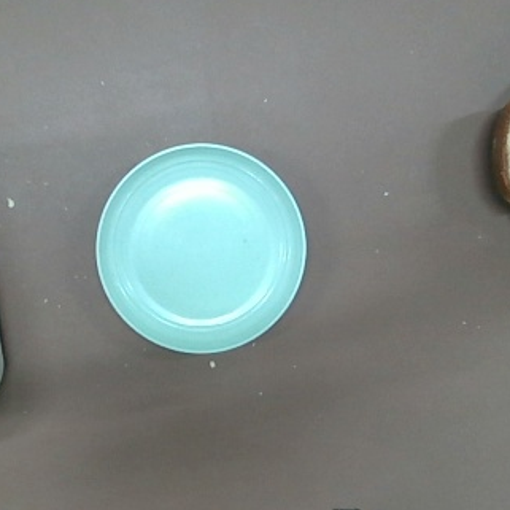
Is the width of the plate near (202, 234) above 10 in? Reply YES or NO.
NO

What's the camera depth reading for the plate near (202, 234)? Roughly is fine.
Its depth is about 24 in.

